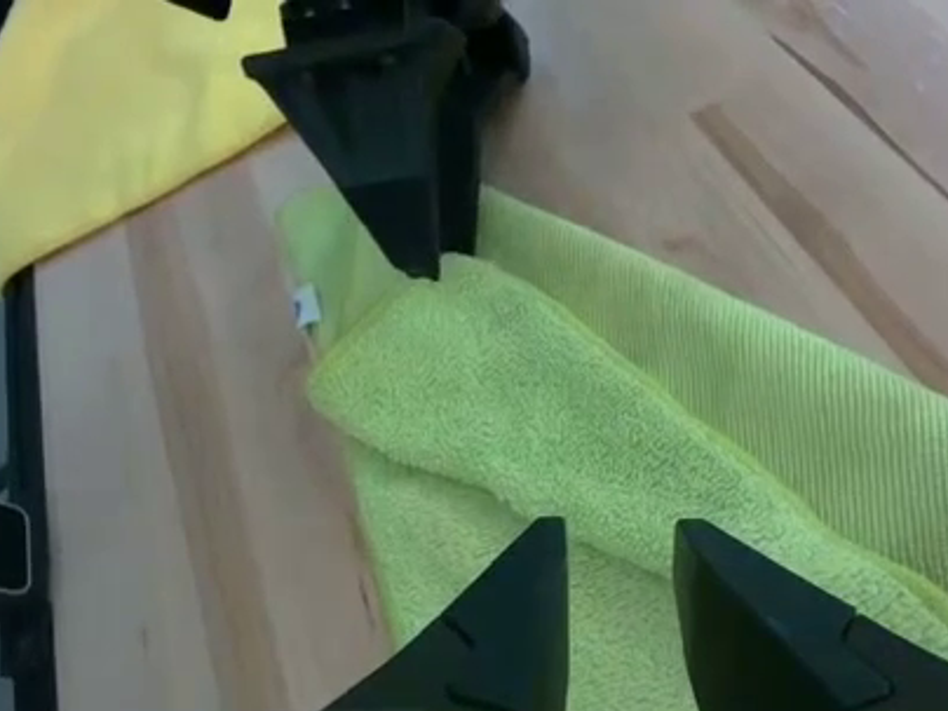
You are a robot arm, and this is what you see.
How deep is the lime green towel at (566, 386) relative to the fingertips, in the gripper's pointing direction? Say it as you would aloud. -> Sixteen centimetres.
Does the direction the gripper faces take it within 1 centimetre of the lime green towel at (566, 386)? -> Nope.
